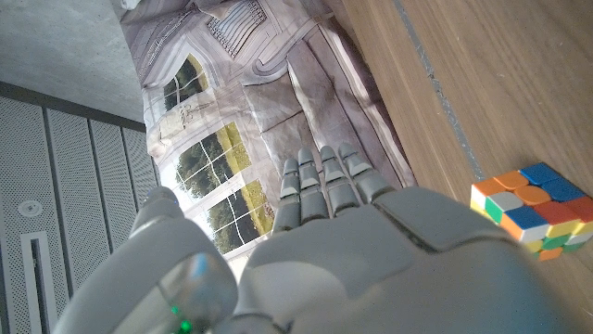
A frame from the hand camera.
<question>Of the point at (226, 175) and the point at (532, 47), which one is farther from the camera?</question>
<answer>the point at (226, 175)</answer>
<question>Estimate the distance between the camera and the point at (87, 255). No need to be exact. Don't use digits.</question>
<answer>forty-two inches</answer>
<question>How far into the scene is the point at (114, 179), counting from the camera? No need to be exact. Don't use digits.</question>
<answer>fifty-one inches</answer>
<question>The point at (226, 175) is how far from the point at (87, 255)? No need to be exact. Don't use digits.</question>
<answer>forty inches</answer>
<question>Please tell me whether the point at (384, 105) or the point at (435, 156) is farther from the camera.</question>
<answer>the point at (384, 105)</answer>
<question>i need the depth for the point at (100, 231)
No need to be exact. Don't use digits.</question>
<answer>forty-five inches</answer>
